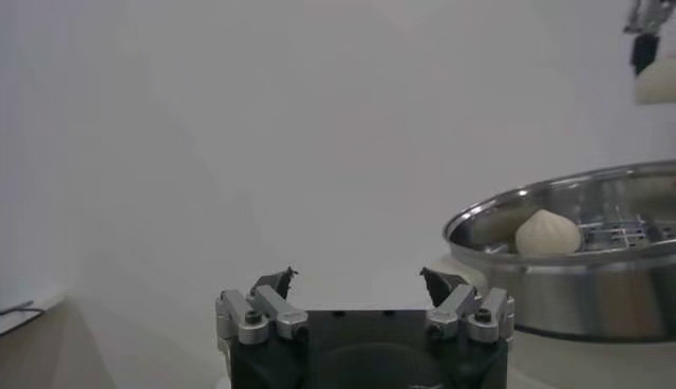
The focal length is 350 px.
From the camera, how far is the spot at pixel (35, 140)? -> Depth: 61.0 cm.
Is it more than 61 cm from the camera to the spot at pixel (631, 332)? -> No.
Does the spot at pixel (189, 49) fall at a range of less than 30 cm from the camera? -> No.
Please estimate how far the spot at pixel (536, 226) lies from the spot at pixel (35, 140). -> Around 81.6 cm.
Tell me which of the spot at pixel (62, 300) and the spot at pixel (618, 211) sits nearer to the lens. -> That would be the spot at pixel (618, 211).
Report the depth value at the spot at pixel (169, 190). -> Looks like 65.2 cm.
